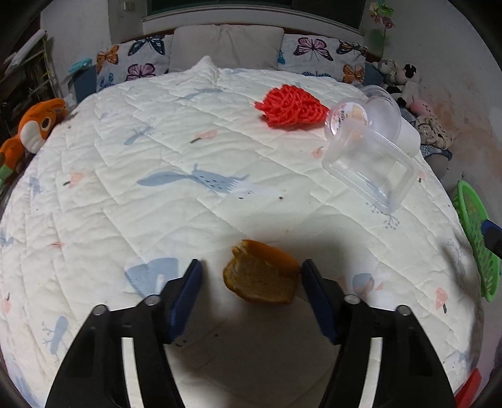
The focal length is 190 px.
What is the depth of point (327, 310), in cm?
7.2
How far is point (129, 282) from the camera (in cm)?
11.2
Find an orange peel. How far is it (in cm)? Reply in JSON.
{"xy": [262, 276], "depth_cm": 10.3}
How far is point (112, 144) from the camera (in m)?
0.20
